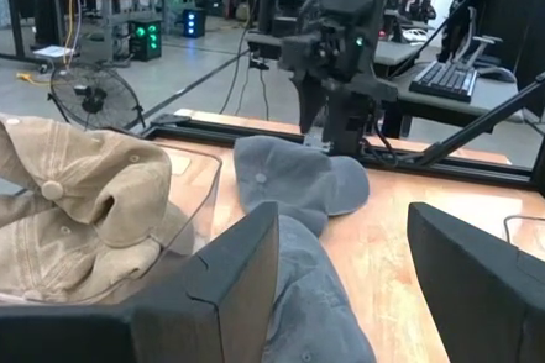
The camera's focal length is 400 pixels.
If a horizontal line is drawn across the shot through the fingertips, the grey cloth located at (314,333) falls below it.
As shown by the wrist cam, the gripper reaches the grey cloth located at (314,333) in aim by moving down.
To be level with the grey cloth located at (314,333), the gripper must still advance 15 cm.
